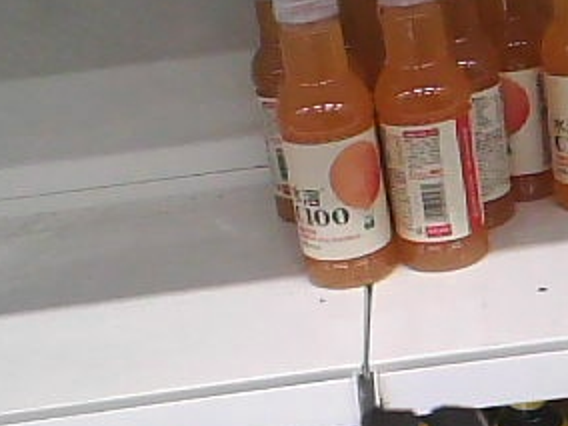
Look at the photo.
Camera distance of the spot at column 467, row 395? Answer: Around 562 millimetres.
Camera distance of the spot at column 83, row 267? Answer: Around 791 millimetres.
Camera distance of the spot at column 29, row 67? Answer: Around 888 millimetres.
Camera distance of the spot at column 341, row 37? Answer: Around 629 millimetres.
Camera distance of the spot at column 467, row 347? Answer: Around 568 millimetres.
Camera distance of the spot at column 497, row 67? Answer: Around 687 millimetres.
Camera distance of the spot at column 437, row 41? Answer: Around 624 millimetres.
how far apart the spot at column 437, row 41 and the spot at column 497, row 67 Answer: Around 82 millimetres.
